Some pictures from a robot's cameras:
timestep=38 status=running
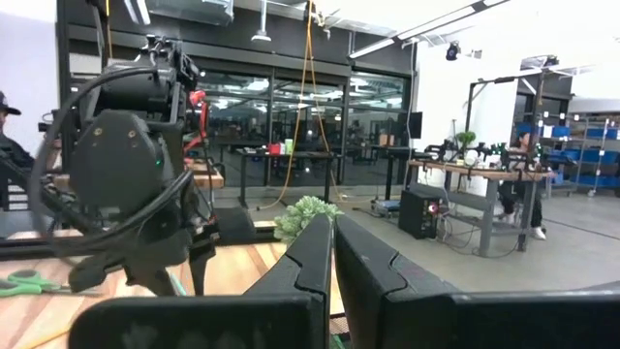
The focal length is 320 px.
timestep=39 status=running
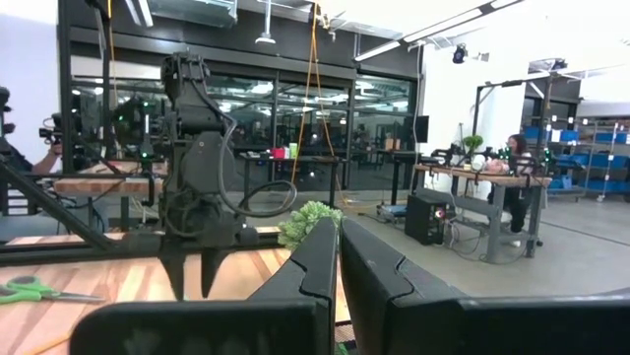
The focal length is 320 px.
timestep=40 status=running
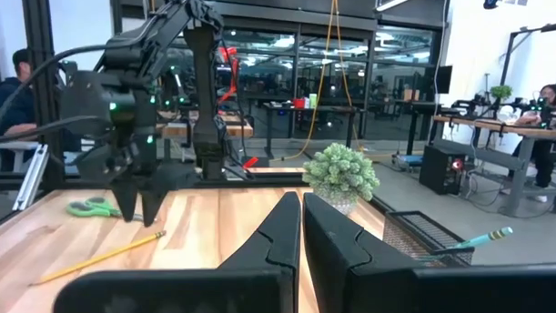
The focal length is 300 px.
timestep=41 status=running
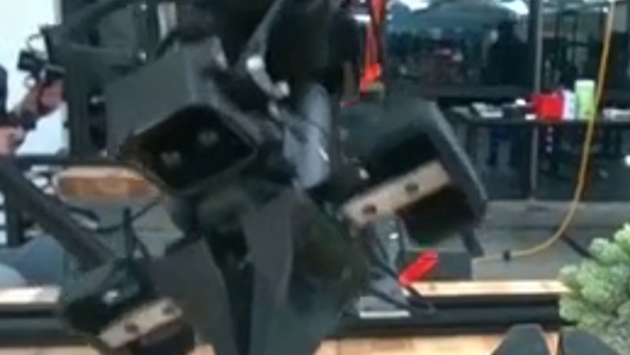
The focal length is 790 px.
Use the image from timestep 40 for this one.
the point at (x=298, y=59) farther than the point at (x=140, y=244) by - 4.20 m
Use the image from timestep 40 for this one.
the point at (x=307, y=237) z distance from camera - 0.10 m
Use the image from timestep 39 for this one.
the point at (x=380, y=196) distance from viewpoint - 5.37 m
